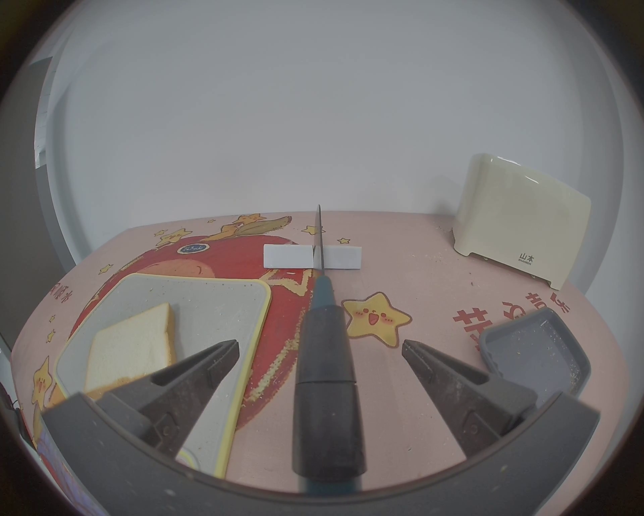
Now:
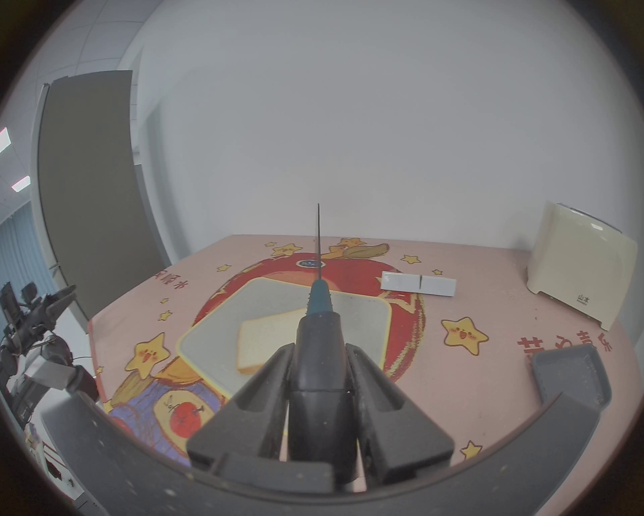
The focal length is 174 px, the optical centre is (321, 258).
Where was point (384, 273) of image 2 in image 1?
[268, 246]
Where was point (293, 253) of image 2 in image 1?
[180, 239]
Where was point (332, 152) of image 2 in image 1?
[223, 116]
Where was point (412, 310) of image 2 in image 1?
[301, 292]
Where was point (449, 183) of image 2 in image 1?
[358, 143]
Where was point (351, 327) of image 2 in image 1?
[213, 325]
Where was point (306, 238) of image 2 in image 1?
[200, 220]
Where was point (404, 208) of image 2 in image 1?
[307, 174]
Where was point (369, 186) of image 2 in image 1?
[265, 152]
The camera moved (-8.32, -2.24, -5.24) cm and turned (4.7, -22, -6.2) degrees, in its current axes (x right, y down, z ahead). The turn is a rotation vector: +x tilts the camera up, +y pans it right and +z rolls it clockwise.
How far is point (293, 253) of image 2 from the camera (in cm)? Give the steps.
Match in image 1: (180, 239)
Lens distortion: too large to triangulate
Depth by eye ≈ 43.0 cm
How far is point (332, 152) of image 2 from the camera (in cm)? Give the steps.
Match in image 1: (223, 116)
Lens distortion: too large to triangulate
Depth by eye ≈ 40.8 cm
